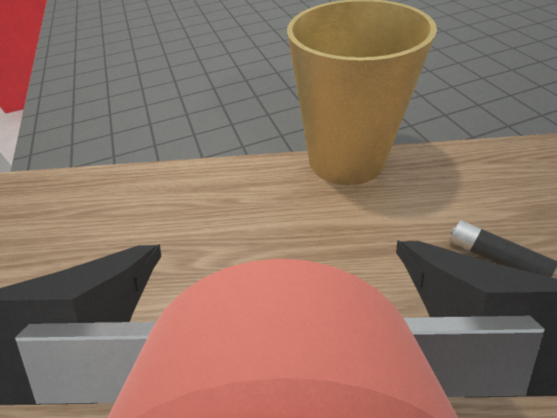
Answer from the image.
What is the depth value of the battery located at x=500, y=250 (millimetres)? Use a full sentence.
The depth of the battery located at x=500, y=250 is 191 mm.

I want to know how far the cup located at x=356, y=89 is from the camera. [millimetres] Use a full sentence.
In camera coordinates, the cup located at x=356, y=89 has a depth of 183 mm.

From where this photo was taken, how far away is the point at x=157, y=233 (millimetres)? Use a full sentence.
The distance between the lens and the point at x=157, y=233 is 231 mm.

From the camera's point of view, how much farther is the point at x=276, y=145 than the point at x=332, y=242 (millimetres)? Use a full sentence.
Seen from the camera, the point at x=276, y=145 lies further off than the point at x=332, y=242 by about 67 mm.

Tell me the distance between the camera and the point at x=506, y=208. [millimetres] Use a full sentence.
From the lens, the point at x=506, y=208 is about 226 mm away.

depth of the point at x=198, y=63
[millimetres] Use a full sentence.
Relative to the camera, the point at x=198, y=63 sits at a depth of 388 mm.

